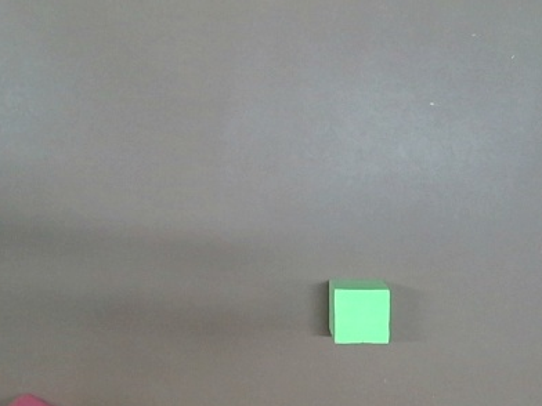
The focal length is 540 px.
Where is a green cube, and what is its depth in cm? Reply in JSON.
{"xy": [357, 301], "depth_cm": 56.9}
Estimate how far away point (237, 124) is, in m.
0.604
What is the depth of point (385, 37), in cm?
59.1
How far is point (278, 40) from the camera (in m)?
0.592
